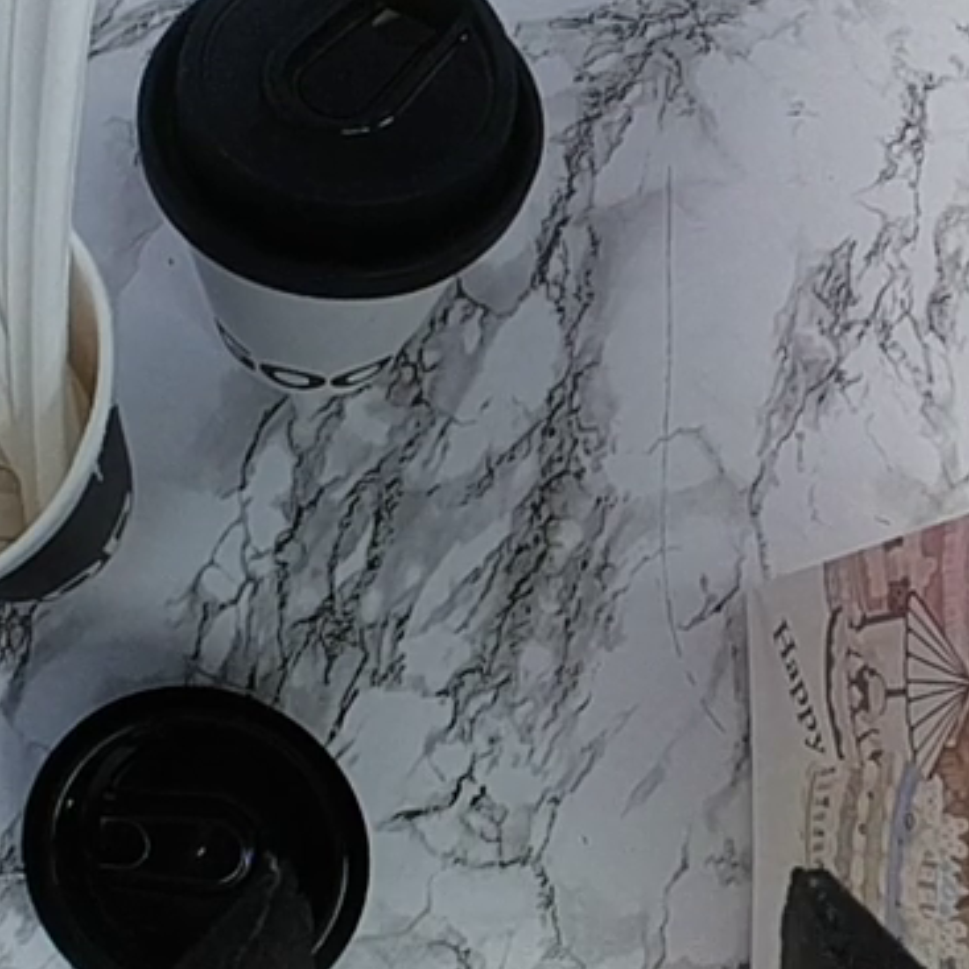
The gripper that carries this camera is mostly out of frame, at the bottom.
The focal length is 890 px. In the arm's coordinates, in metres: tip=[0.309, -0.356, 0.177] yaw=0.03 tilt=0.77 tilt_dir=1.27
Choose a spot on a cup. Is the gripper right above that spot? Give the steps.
Cup: at (341, 112)
Spot straight below the gripper: (376, 800)
Gap right in the image ≈ -0.026 m
Gap up in the image ≈ 0.138 m
Image right, in the arm's axes = (cos(yaw), sin(yaw)) = (cos(0.03), sin(0.03)) = (1.000, 0.030)
Image up, in the arm's axes = (-sin(yaw), cos(yaw)) = (-0.030, 1.000)
Move = gap right * image right + gap up * image up = -0.026 * (1.000, 0.030) + 0.138 * (-0.030, 1.000) = (-0.030, 0.137) m
New position = tip + move = (0.309, -0.356) + (-0.030, 0.137) = (0.279, -0.219) m
Length of the move = sqrt((-0.030)^2 + 0.137^2) = 0.140 m
Lined up (within 0.02 m)? 0.140 >= 0.02, so no
